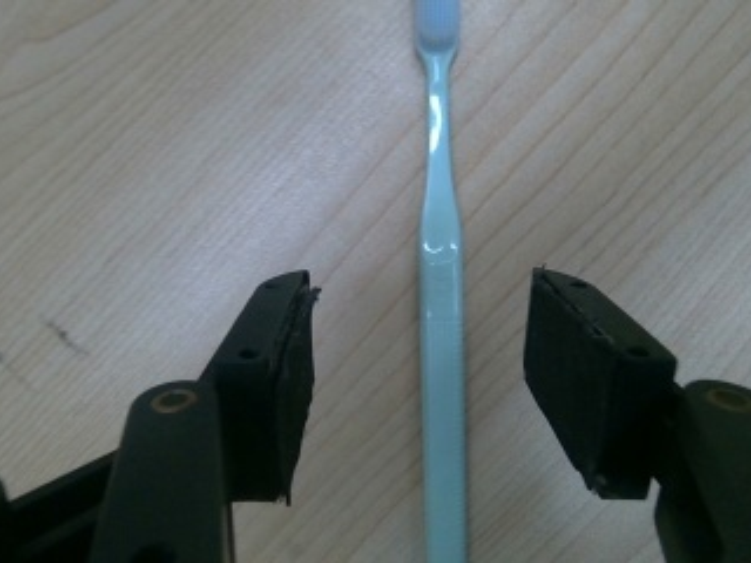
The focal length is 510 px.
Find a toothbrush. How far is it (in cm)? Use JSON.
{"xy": [442, 322], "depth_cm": 15.0}
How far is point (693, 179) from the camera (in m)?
0.15
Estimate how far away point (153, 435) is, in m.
0.06
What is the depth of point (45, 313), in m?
0.16
